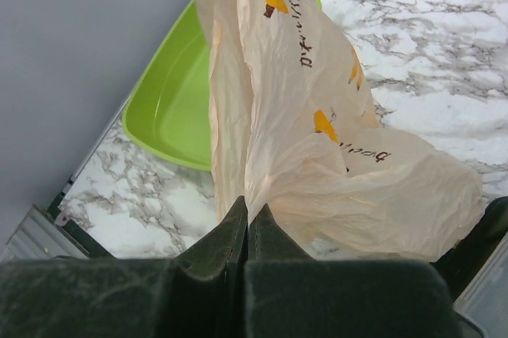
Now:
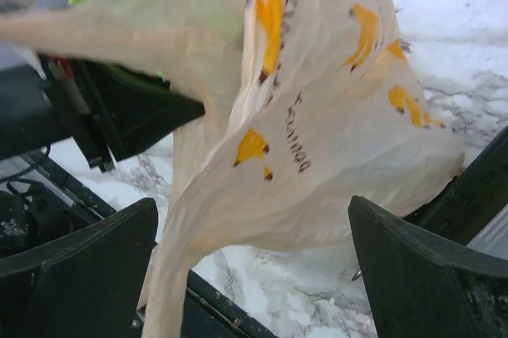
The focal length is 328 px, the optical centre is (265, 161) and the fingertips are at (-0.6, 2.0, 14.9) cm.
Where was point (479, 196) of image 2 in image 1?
[467, 265]
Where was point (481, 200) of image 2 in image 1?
[468, 268]
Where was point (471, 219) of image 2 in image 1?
[462, 285]
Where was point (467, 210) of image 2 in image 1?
[459, 277]
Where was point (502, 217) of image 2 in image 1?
[476, 281]
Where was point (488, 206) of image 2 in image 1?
[472, 273]
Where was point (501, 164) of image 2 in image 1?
[484, 237]
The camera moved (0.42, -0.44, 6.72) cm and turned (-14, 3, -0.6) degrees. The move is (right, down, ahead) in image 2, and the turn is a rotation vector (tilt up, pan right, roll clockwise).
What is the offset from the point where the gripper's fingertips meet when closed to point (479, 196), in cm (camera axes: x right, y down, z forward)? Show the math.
In image 1: (467, 265)
Lens distortion: small
With the camera's turn undone = (467, 265) rotated by (14, -3, 0.6) degrees = (435, 182)
Disparity in x = 435 − 479 = -44 px
Pixels from centre = 435 − 265 = 170 px
Depth = (focal length × move right − pixels from centre × move ahead) / disparity = (328 × 0.42 − 170 × 6.72) / (-44) = (137.76 − 1142.4) / (-44) = -1004.64 / (-44) = 22.8 cm
Right of the camera ≈ 15.1 cm
Down from the camera ≈ 2.5 cm
Offset = (right, down, depth) − fingertips = (15.1, 2.5, 22.8) − (-0.6, 2.0, 14.9) = (15.7, 0.5, 7.9) cm
If I closed now, would that point be between the fingertips? no
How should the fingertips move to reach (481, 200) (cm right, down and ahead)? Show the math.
In image 1: (468, 268)
Lens distortion: small
With the camera's turn undone = (468, 268) rotated by (14, -3, 0.6) degrees = (436, 184)
Disparity in x = 436 − 481 = -45 px
Pixels from centre = 436 − 265 = 171 px
Depth = (focal length × move right − pixels from centre × move ahead) / disparity = (328 × 0.42 − 171 × 6.72) / (-45) = (137.76 − 1149.12) / (-45) = -1011.36 / (-45) = 22.5 cm
Right of the camera ≈ 15.1 cm
Down from the camera ≈ 2.7 cm
Offset = (right, down, depth) − fingertips = (15.1, 2.7, 22.5) − (-0.6, 2.0, 14.9) = (15.7, 0.7, 7.6) cm
If I closed now, would that point be between the fingertips? no
